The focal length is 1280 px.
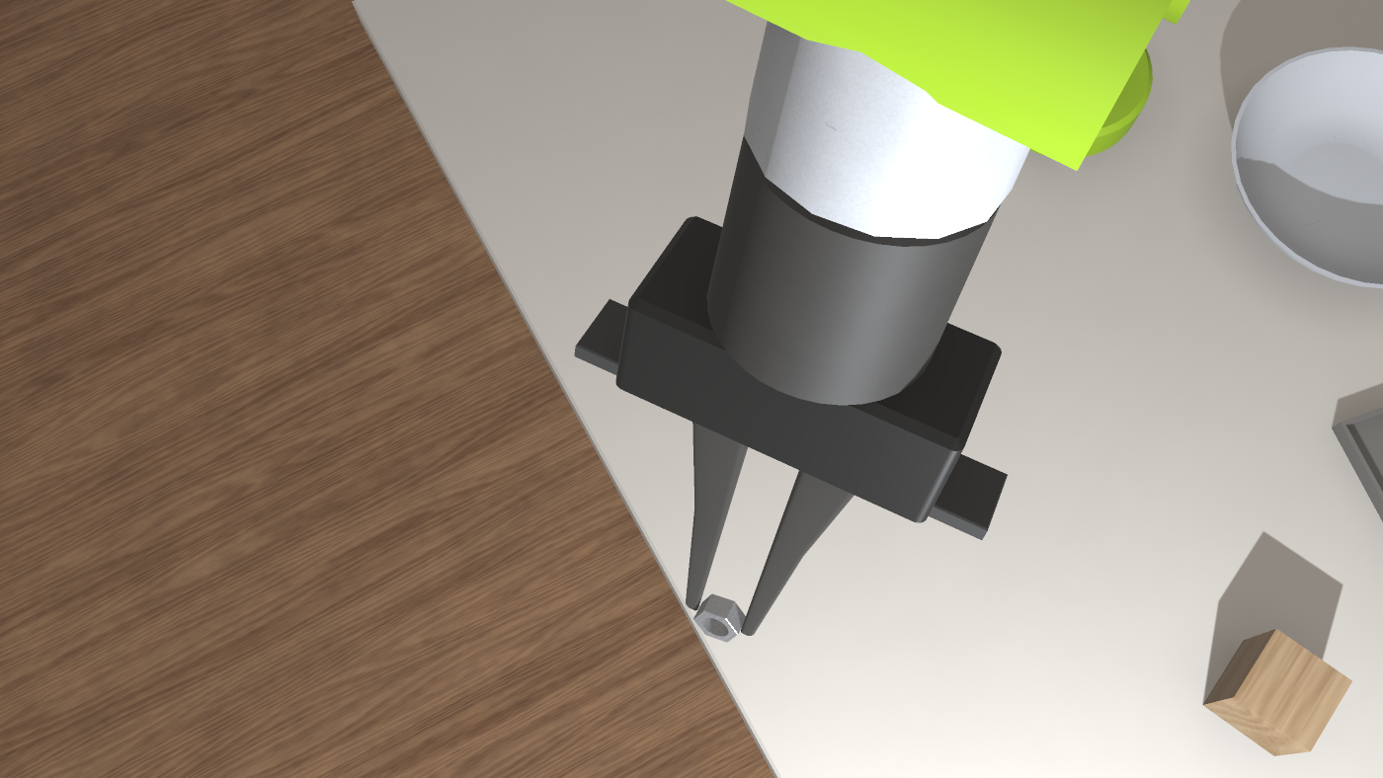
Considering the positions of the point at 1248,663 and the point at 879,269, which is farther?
the point at 1248,663

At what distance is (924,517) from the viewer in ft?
1.188

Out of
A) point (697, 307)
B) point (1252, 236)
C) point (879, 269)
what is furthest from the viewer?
point (1252, 236)

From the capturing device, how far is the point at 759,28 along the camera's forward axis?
95.0 centimetres

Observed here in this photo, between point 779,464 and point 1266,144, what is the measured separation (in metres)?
0.416

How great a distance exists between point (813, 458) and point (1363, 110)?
0.733 metres

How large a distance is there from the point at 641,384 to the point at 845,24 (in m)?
0.151

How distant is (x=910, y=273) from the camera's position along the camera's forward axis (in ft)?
0.977

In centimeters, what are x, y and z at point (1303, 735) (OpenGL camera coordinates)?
(35.0, -19.8, -73.3)

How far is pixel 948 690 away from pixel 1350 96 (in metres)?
0.512

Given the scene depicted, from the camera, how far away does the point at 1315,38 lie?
94.1cm

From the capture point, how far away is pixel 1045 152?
0.828 feet

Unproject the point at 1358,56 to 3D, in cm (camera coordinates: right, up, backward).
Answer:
(46.4, 23.1, -89.0)

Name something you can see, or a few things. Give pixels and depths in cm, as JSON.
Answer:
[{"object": "block", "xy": [1277, 693], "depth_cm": 74.1}]

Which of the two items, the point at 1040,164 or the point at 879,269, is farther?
the point at 1040,164

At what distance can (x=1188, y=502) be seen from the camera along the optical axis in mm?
829

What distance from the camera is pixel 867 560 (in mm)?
820

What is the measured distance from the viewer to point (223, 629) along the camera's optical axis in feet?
4.683
